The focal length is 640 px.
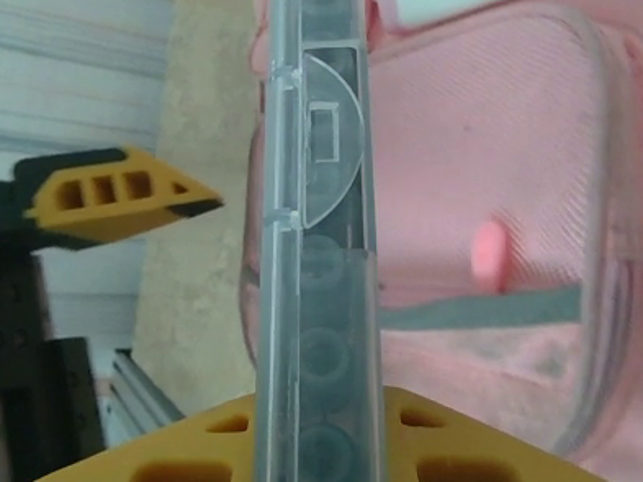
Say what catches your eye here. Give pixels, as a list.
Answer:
- slim clear case [323, 175]

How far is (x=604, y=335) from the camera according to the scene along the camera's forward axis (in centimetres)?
17.3

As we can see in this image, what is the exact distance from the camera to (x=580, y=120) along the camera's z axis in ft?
0.58

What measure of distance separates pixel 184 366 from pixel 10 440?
0.44m

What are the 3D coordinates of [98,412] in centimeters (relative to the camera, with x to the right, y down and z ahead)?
(-8.6, 6.6, 25.3)

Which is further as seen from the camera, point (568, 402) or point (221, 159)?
point (221, 159)

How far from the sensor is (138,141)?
2.657ft

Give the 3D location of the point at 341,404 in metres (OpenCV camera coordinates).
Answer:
(0.002, 0.015, 0.061)

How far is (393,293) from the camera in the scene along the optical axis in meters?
0.24

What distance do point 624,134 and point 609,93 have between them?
0.49 inches

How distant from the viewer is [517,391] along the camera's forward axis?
195 mm

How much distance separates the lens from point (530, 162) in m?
0.19

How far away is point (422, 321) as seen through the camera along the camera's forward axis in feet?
0.74

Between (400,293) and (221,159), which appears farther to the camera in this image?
(221,159)

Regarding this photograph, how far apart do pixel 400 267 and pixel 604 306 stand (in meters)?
0.08

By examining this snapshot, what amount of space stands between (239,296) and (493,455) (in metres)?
0.47

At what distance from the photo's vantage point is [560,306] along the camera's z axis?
18.1 cm
